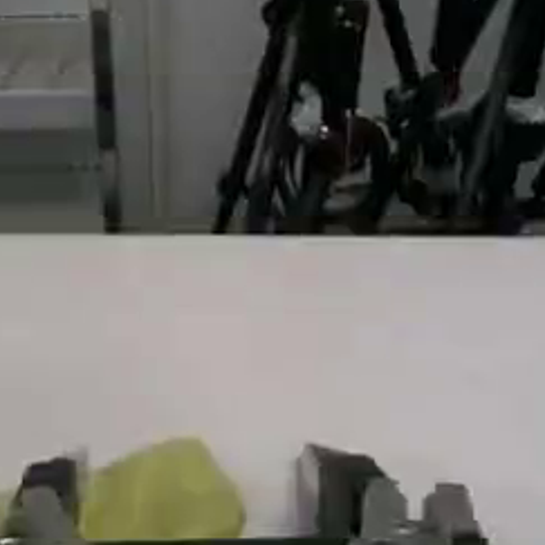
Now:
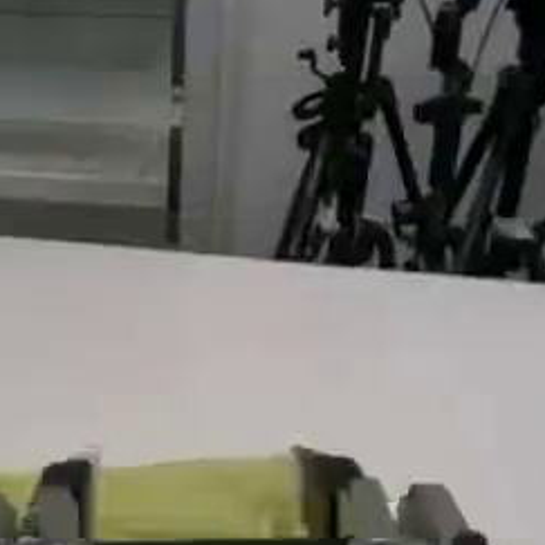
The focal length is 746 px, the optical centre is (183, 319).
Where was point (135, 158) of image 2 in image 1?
[47, 59]
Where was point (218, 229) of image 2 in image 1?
[158, 136]
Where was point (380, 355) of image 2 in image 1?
out of view
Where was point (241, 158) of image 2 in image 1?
[177, 44]
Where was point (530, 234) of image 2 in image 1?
out of view
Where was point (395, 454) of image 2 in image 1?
out of view
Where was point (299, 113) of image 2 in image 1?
out of view
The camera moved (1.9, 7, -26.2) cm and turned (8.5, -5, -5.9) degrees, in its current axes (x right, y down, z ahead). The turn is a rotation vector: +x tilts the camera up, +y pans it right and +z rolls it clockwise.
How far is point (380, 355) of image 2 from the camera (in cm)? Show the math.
Match in image 1: out of view, so can't triangulate
Estimated depth: about 47.9 cm
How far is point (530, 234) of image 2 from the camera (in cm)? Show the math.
Match in image 1: out of view, so can't triangulate
Estimated depth: about 123.3 cm
